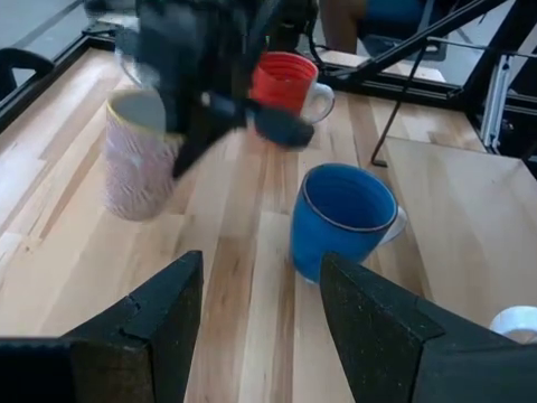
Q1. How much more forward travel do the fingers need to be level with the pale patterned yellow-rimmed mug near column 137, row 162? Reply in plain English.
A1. About 20.8 centimeters.

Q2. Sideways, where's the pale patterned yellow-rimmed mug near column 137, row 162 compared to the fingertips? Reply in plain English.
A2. 9.4 centimeters to the left or so.

